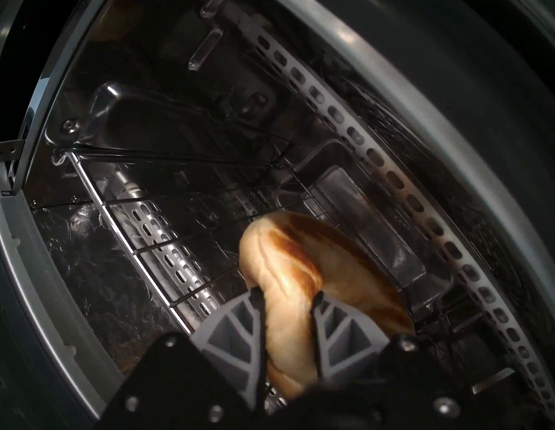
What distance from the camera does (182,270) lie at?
6.82 inches

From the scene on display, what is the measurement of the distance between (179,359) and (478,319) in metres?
0.32

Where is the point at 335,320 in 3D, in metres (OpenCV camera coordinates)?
(0.020, 0.037, 0.087)

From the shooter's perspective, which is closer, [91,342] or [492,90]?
[492,90]

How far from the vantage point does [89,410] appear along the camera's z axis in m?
0.09

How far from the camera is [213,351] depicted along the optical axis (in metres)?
0.07

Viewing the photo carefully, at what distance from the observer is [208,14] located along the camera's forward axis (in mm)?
120

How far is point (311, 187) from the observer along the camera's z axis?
37.3 cm

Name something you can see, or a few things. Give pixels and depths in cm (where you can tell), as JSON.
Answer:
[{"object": "wire rack", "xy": [159, 247]}, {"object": "foil-lined tray", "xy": [102, 277]}, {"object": "golden-tan bagel", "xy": [280, 254], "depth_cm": 9.9}]

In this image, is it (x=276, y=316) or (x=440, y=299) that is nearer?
(x=276, y=316)

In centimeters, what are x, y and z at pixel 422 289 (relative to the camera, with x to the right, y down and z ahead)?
(19.8, 10.2, 32.5)

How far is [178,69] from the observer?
14.2cm

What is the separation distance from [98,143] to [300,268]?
0.13 meters

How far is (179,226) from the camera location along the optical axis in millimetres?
197

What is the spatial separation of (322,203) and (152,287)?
0.988 feet

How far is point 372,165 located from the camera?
11.9cm

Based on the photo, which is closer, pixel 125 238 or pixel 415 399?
pixel 415 399

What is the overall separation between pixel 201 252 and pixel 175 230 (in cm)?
2.5
